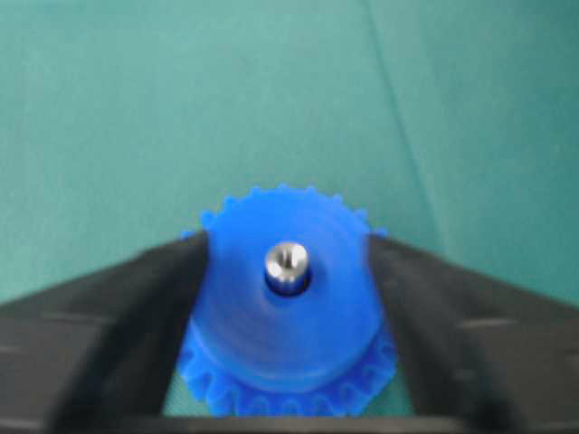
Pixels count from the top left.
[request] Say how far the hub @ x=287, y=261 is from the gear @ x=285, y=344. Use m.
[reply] My estimate is 0.02 meters.
